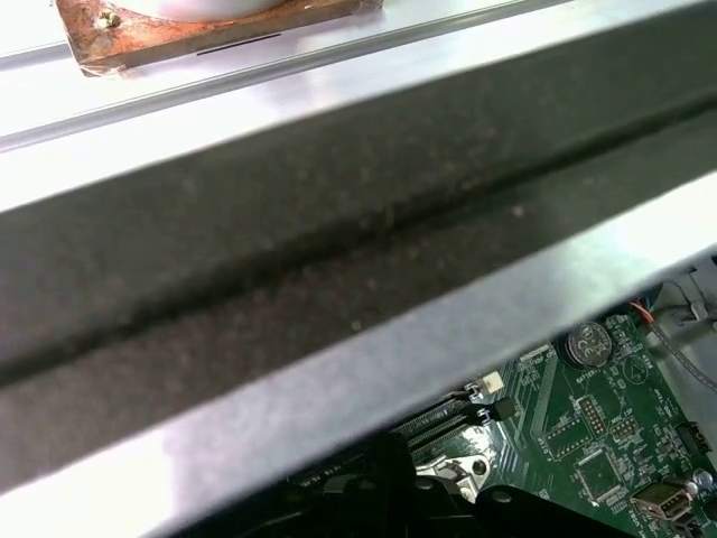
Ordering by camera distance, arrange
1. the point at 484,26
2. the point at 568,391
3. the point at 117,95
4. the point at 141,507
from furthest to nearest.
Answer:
the point at 484,26
the point at 117,95
the point at 568,391
the point at 141,507

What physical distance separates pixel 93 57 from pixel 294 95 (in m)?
0.091

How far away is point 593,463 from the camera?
0.587 ft

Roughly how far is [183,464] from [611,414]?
206 mm

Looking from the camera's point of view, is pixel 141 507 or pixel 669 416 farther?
pixel 669 416

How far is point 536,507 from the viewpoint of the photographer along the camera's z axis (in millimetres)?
88

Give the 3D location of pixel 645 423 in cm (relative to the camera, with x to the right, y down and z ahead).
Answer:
(12.3, 6.4, 18.7)

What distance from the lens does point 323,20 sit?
233 millimetres

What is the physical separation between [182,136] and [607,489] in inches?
9.45

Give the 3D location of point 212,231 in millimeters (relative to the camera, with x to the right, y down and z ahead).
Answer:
(-8, -2, 24)

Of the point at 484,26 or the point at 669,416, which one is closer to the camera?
the point at 669,416

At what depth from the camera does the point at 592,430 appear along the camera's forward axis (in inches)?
7.18

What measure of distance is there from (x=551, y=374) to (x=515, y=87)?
7.08 inches

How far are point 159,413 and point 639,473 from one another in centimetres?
21.6

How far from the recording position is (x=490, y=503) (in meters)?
0.092

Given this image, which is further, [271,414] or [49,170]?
[49,170]

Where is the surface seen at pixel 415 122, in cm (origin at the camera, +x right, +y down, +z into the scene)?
(0.4, -1.0, 2.8)

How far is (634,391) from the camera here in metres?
0.190

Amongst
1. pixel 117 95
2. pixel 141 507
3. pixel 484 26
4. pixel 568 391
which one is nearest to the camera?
pixel 141 507

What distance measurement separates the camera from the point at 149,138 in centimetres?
20.4

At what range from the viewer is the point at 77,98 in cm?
20.1

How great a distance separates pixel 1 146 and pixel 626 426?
295mm

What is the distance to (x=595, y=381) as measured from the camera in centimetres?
18.8
